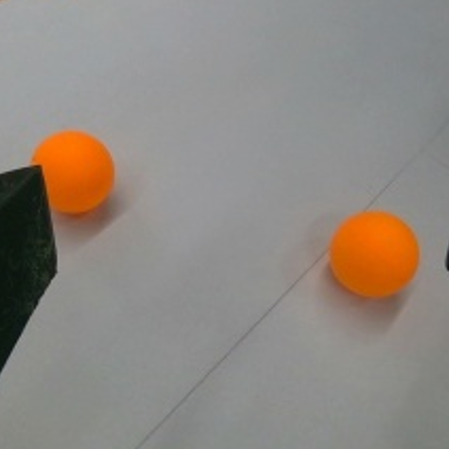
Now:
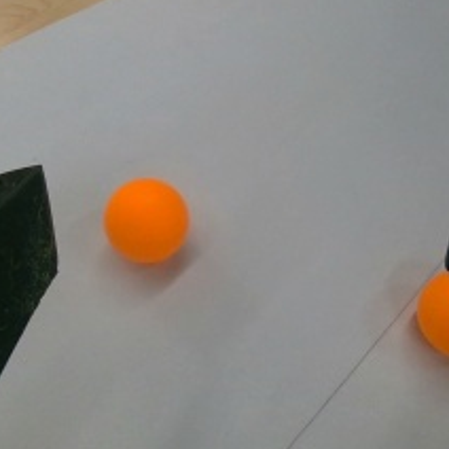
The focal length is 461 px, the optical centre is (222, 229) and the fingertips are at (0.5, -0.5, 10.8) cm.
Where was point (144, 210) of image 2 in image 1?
[71, 163]
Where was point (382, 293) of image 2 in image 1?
[299, 243]
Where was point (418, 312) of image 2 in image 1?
[331, 257]
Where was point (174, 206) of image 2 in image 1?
[100, 159]
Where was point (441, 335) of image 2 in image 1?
[353, 277]
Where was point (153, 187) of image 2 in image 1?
[79, 140]
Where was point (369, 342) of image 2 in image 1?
[285, 285]
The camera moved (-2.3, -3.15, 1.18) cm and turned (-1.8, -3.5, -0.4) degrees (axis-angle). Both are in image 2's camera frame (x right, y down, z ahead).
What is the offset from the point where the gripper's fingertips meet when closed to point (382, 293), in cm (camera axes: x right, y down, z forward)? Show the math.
Same point in image 1: (299, 243)
Lens distortion: small
With the camera's turn undone = (299, 243) rotated by (1.8, 3.5, 0.4) degrees = (328, 229)
Shift in y = 229 - 293 = -64 px
Pixels from centre = 229 - 229 = 0 px
Depth = (focal length · move down - pixels from centre · move ahead) / shift = (461 · (-3.15) - 0 · 1.18) / (-64) = (-1452.15 - 0) / (-64) = -1452.15 / (-64) = 22.7 cm
Right of the camera = (x - centre x) · depth / focal length = (382 - 222) · 22.7 / 461 = 7.9 cm
Down from the camera = (y - centre y) · depth / focal length = (293 - 229) · 22.7 / 461 = 3.2 cm
Offset = (right, down, depth) - fingertips = (7.9, 3.2, 22.7) - (0.5, -0.5, 10.8) = (7.4, 3.7, 11.9) cm
Between the fingers? no
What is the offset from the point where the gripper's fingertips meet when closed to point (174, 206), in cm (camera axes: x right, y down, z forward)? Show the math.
Same point in image 1: (100, 159)
Lens distortion: small
With the camera's turn undone = (100, 159) rotated by (1.8, 3.5, 0.4) degrees = (130, 144)
Shift in y = 144 - 206 = -62 px
Pixels from centre = 144 - 229 = -85 px
Depth = (focal length · move down - pixels from centre · move ahead) / shift = (461 · (-3.15) - (-85) · 1.18) / (-62) = (-1452.15 - (-100.3)) / (-62) = -1351.85 / (-62) = 21.8 cm
Right of the camera = (x - centre x) · depth / focal length = (174 - 222) · 21.8 / 461 = -2.3 cm
Down from the camera = (y - centre y) · depth / focal length = (206 - 229) · 21.8 / 461 = -1.1 cm
Offset = (right, down, depth) - fingertips = (-2.3, -1.1, 21.8) - (0.5, -0.5, 10.8) = (-2.8, -0.6, 11.0) cm
Between the fingers? no
